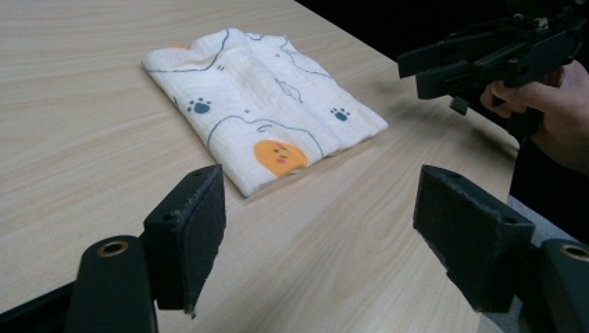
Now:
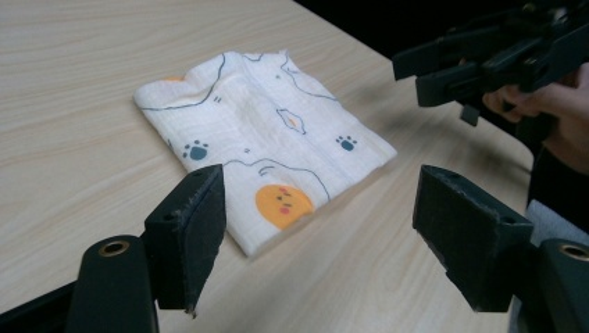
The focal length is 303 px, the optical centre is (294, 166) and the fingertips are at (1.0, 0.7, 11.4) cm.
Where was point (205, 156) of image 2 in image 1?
[208, 111]
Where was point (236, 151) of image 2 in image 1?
[237, 110]
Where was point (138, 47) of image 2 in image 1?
[147, 25]
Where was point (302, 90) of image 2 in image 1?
[299, 68]
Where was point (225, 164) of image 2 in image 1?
[227, 118]
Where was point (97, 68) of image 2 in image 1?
[109, 38]
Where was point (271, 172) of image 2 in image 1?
[269, 130]
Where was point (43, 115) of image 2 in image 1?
[59, 71]
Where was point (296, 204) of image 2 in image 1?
[291, 157]
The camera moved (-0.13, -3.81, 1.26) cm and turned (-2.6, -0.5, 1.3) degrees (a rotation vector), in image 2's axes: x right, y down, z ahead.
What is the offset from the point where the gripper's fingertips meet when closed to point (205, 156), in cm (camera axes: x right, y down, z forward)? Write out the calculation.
Same point in image 1: (208, 111)
Lens distortion: small
Without the rotation = (208, 111) rotated by (2.6, 0.5, -1.3) degrees = (209, 99)
Shift in y = 99 − 156 = -57 px
Pixels from centre = 99 − 166 = -67 px
Depth = (focal length × move down − pixels from centre × move ahead) / shift = (303 × (-3.81) − (-67) × 1.26) / (-57) = (-1154.43 − (-84.42)) / (-57) = -1070.01 / (-57) = 18.8 cm
Right of the camera = (x − centre x) × depth / focal length = (205 − 294) × 18.8 / 303 = -5.5 cm
Down from the camera = (y − centre y) × depth / focal length = (156 − 166) × 18.8 / 303 = -0.6 cm
From the fingertips = (right, down, depth) − fingertips = (-5.5, -0.6, 18.8) − (1.0, 0.7, 11.4) = (-6.5, -1.3, 7.4) cm
Between the fingers? no
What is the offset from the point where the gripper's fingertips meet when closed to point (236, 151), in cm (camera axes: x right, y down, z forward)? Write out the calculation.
Same point in image 1: (237, 110)
Lens distortion: small
Without the rotation = (237, 110) rotated by (2.6, 0.5, -1.3) degrees = (238, 97)
Shift in y = 97 − 151 = -54 px
Pixels from centre = 97 − 166 = -69 px
Depth = (focal length × move down − pixels from centre × move ahead) / shift = (303 × (-3.81) − (-69) × 1.26) / (-54) = (-1154.43 − (-86.94)) / (-54) = -1067.49 / (-54) = 19.8 cm
Right of the camera = (x − centre x) × depth / focal length = (236 − 294) × 19.8 / 303 = -3.8 cm
Down from the camera = (y − centre y) × depth / focal length = (151 − 166) × 19.8 / 303 = -1.0 cm
From the fingertips = (right, down, depth) − fingertips = (-3.8, -1.0, 19.8) − (1.0, 0.7, 11.4) = (-4.8, -1.7, 8.4) cm
Between the fingers? no
